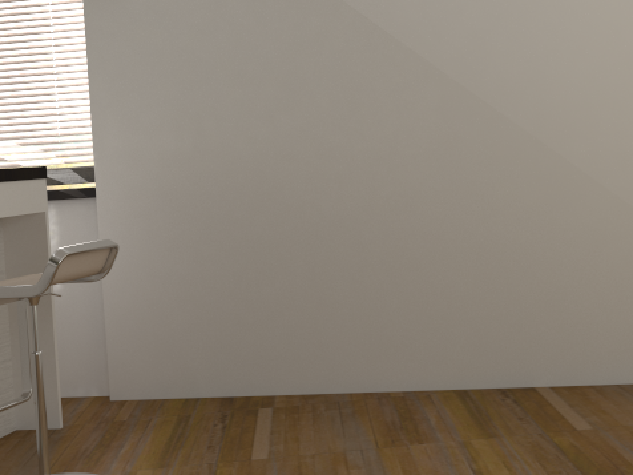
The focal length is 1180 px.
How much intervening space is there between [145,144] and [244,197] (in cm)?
54

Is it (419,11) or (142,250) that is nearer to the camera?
(419,11)

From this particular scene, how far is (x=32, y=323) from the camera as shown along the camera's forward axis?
4.19m

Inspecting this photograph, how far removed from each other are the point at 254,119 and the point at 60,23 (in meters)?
1.26

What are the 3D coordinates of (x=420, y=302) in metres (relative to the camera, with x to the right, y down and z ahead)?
(0.47, 0.29, 5.37)

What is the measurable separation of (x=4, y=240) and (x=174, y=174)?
832 mm

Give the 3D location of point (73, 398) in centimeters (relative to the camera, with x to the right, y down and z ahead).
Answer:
(-117, 77, 591)

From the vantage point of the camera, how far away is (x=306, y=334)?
551 centimetres

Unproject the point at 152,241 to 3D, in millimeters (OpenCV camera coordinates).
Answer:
(-773, 15, 5654)

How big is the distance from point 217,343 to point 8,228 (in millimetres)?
1097

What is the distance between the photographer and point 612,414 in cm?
465

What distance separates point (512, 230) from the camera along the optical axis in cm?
524

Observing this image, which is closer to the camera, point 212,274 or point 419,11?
point 419,11

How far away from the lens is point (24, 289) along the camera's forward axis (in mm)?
3969

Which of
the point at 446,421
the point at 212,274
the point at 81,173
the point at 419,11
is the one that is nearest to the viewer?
the point at 446,421

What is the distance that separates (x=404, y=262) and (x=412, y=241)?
104 millimetres

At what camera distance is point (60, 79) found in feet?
19.8

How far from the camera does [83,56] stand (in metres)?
5.99

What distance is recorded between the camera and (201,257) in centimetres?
560

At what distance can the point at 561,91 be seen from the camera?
16.8 ft

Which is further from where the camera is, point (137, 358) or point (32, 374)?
point (137, 358)

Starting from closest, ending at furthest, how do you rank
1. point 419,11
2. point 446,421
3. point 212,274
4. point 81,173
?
point 446,421 < point 419,11 < point 212,274 < point 81,173

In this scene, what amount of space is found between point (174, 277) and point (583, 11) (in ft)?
7.39
